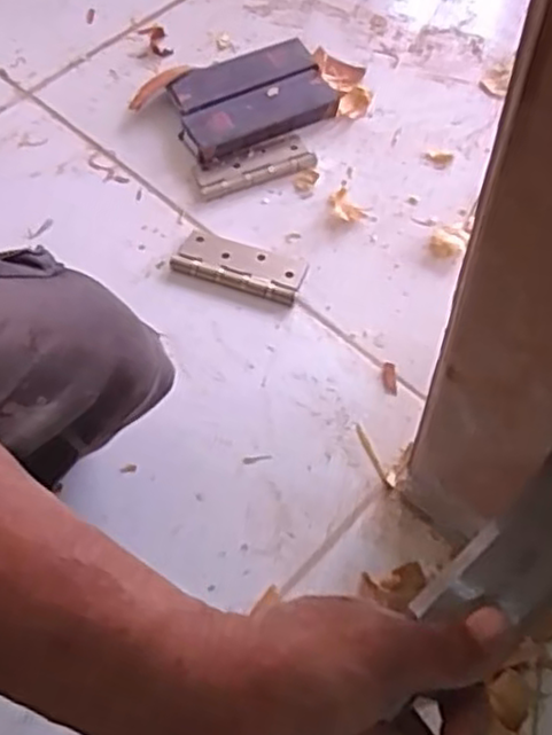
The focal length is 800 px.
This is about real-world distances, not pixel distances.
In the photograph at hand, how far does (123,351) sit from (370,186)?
317 mm

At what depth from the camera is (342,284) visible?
2.046 feet

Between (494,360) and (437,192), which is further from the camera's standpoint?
(437,192)

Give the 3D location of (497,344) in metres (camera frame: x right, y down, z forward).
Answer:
(0.094, -0.011, 0.348)

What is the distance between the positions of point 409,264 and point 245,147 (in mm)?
187

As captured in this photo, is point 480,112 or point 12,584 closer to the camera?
point 12,584

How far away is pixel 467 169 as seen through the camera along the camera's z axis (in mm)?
682

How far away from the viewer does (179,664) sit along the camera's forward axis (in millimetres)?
278

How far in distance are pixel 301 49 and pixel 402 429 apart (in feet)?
1.29

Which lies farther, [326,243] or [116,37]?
[116,37]

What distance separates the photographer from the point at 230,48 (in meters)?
0.77

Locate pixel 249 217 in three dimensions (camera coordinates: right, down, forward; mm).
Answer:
(-22, -128, 661)

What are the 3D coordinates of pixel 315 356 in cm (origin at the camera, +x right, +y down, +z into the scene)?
(2.8, -1.1, 58.9)

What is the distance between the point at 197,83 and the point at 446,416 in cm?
43.6

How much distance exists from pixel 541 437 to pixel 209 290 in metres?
0.32

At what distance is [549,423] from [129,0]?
2.273ft

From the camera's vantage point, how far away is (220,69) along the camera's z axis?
723 millimetres

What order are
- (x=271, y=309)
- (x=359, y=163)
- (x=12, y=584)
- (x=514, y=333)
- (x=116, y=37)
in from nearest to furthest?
1. (x=12, y=584)
2. (x=514, y=333)
3. (x=271, y=309)
4. (x=359, y=163)
5. (x=116, y=37)

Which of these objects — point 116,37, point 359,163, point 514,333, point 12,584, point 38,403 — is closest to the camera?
point 12,584

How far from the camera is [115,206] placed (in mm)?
670

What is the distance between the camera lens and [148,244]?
25.65 inches

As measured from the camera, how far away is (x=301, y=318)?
606 mm

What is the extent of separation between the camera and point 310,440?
1.820ft
